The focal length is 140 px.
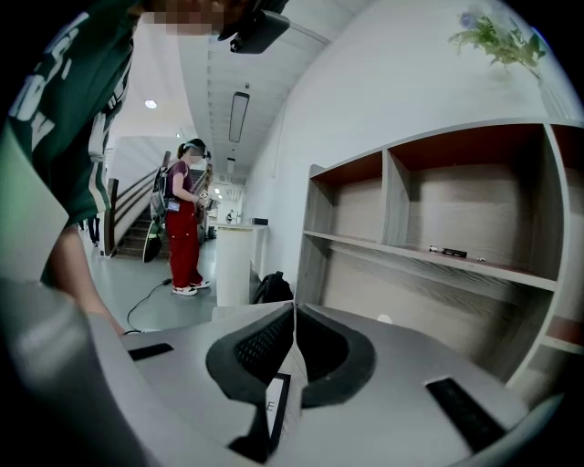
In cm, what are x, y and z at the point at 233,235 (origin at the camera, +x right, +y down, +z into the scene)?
(-49.3, 1.2, 105.4)

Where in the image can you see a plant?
[497, 36]

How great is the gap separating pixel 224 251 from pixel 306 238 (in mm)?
810

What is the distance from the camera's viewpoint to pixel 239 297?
1105 mm

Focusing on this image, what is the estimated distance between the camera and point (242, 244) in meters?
1.097

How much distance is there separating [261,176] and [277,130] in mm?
766

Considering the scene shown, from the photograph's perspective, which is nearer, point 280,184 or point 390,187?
point 390,187

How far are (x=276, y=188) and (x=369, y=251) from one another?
1200 millimetres

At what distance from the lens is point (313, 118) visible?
79.6cm

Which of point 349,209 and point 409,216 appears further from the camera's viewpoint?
point 349,209

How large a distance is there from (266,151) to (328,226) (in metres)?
2.054

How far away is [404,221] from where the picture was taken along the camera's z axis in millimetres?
287

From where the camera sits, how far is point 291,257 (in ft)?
3.095

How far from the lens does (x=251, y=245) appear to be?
118.8cm

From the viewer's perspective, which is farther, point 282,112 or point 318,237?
point 282,112

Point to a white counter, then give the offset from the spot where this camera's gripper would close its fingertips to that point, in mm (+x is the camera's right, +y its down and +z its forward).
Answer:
(236, 259), offset (-469, 155, 973)

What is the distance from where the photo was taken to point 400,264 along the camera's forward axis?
0.999 feet

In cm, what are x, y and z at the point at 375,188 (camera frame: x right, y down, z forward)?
(26.0, -14.8, 39.6)

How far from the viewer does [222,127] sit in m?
2.108
